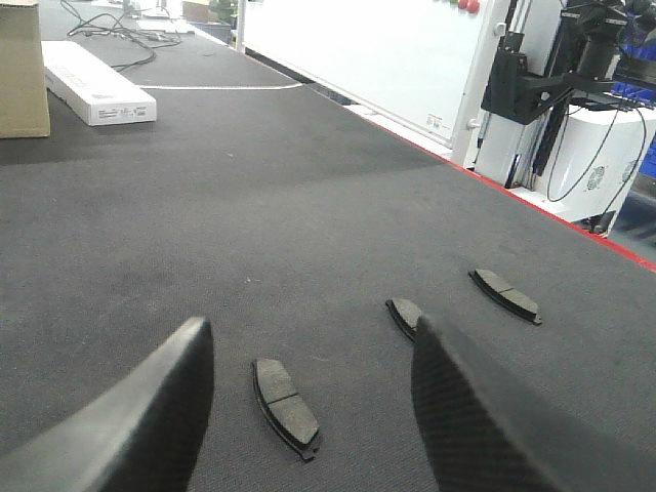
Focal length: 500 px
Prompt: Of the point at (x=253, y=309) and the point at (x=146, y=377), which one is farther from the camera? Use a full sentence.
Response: Given the point at (x=146, y=377) and the point at (x=253, y=309), the farther one from the lens is the point at (x=253, y=309).

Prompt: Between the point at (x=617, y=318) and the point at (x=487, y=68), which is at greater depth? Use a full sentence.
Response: In this photo, of the point at (x=617, y=318) and the point at (x=487, y=68), the more distant one is the point at (x=487, y=68).

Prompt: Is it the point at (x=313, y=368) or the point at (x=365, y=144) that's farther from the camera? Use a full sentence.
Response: Between the point at (x=313, y=368) and the point at (x=365, y=144), the object deeper in the scene is the point at (x=365, y=144).

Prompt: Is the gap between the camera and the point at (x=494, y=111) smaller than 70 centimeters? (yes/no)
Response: no

